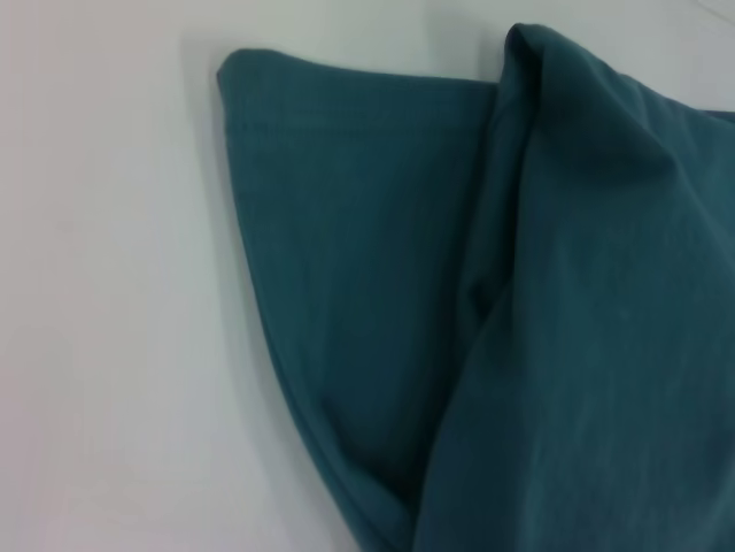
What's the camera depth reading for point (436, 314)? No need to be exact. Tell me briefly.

Maybe 0.22m.

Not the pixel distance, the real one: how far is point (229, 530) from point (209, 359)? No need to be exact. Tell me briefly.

Estimated: 0.04m.

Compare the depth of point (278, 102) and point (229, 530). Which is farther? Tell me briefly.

My answer is point (278, 102).

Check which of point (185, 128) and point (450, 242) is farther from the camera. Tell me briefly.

Point (450, 242) lies farther out.

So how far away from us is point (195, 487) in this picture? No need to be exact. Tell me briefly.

It's about 0.17m away.

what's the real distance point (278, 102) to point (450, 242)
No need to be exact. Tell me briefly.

About 0.07m, straight-line.

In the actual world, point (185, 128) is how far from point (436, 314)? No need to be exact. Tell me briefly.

My estimate is 0.09m.

